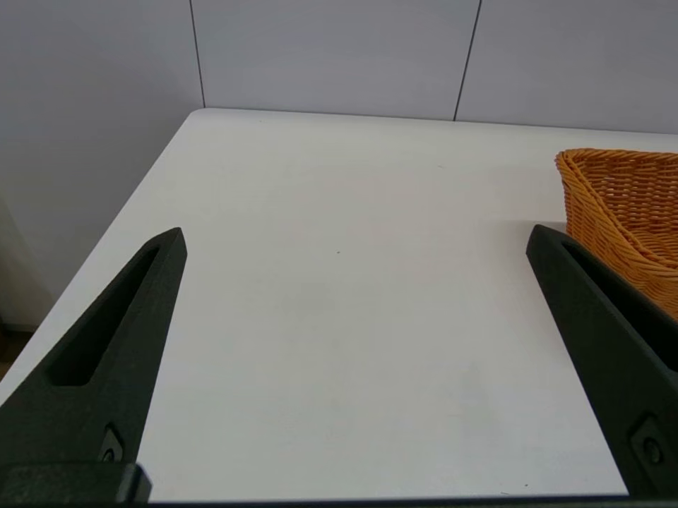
The basket at pixel (648, 211) and point (480, 363) differ in depth, and the closer of them is point (480, 363).
Seen from the camera, point (375, 23) lies at a depth of 60 cm.
Relative to the camera, point (383, 365) sits at a depth of 34 cm.
Seen from the camera, point (423, 181) lies at a depth of 55 cm.
Of point (157, 149) and point (495, 212), the more distant from the viewpoint is point (157, 149).
From the lens, point (186, 80) is about 65 cm away.
The distance separating the basket at pixel (648, 211) and point (157, 149) is roughly 67 cm.
